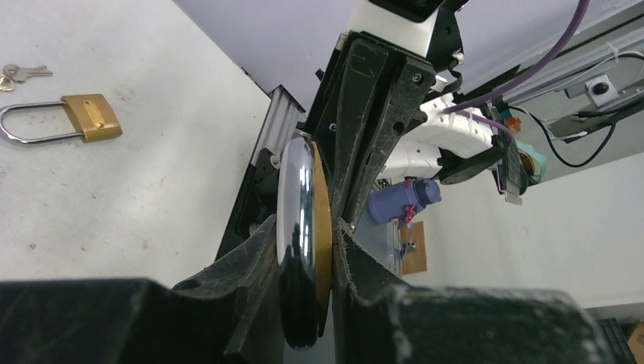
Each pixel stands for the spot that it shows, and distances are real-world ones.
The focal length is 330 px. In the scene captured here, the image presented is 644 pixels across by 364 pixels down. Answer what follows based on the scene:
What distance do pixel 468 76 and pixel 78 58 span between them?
778mm

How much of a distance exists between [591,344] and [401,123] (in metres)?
0.195

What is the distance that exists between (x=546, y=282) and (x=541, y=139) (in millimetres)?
1328

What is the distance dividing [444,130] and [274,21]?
0.434 metres

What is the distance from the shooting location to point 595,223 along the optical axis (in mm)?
2074

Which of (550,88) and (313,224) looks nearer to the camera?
(313,224)

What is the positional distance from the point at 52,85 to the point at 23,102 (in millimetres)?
40

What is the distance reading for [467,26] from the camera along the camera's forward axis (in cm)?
68.4

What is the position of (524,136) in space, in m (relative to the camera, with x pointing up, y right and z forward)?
(0.444, 1.815, 2.896)

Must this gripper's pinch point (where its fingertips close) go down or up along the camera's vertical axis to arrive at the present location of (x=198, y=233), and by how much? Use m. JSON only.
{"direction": "down", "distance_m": 0.051}

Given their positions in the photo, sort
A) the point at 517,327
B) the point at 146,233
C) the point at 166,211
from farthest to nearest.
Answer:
the point at 166,211 → the point at 146,233 → the point at 517,327

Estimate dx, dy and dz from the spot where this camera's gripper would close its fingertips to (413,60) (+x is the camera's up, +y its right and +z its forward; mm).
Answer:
(98, 65, 61)

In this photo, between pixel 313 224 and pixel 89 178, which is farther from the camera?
pixel 89 178

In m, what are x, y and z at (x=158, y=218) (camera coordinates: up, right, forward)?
(-0.042, -0.213, 0.430)

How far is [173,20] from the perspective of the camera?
1.899 feet

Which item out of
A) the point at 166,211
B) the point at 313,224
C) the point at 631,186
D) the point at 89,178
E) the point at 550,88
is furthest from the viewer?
the point at 631,186

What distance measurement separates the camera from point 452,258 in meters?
2.516

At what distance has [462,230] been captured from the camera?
2597mm

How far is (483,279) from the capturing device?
228.7cm

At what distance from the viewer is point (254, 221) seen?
0.558 m

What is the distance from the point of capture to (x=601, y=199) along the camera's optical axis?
2136mm

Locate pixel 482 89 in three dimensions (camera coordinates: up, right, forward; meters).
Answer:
(0.231, 0.386, 0.777)

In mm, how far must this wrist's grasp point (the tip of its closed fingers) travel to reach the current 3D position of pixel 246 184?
449

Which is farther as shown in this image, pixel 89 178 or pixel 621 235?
pixel 621 235

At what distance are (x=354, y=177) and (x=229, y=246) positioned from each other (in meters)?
0.350

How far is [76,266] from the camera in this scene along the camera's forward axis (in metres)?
0.340

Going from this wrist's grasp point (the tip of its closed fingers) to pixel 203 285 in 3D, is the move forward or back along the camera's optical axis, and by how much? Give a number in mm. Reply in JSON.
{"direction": "back", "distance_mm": 79}
